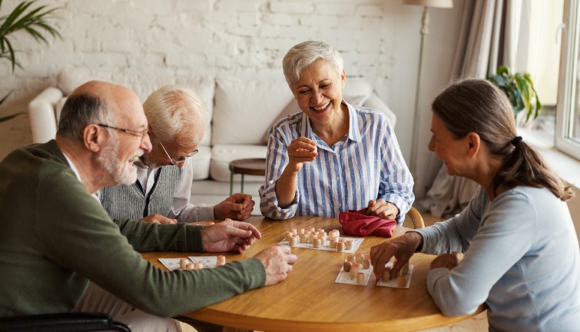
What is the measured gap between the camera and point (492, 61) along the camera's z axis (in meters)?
5.27

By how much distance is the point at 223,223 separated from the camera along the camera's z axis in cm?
218

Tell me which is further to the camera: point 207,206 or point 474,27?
point 474,27

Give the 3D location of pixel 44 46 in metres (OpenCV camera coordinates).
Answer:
(-1.98, -0.96, 5.72)

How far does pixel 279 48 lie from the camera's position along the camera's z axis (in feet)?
19.3

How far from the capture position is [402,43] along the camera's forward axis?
19.6 feet

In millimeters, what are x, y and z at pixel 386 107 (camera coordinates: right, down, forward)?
(721, -441, 5328)

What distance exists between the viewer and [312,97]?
8.68ft

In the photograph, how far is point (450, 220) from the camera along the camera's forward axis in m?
2.20

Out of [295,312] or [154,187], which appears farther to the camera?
[154,187]

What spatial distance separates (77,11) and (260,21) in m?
1.47

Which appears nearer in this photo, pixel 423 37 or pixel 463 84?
pixel 463 84

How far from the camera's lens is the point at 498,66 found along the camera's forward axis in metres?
5.40

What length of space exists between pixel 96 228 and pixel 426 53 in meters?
4.66

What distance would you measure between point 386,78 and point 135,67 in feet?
6.89

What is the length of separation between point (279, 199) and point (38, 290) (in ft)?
3.30

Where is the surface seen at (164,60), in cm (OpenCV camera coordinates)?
(-104, -87, 585)

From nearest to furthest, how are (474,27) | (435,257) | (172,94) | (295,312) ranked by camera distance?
(295,312) < (435,257) < (172,94) < (474,27)

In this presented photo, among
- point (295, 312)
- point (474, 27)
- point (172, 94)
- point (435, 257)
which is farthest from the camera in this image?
point (474, 27)

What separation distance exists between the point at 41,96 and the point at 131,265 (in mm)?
3826

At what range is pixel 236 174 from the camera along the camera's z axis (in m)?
4.98

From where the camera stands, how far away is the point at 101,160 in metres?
1.83

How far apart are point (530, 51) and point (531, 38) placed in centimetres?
9
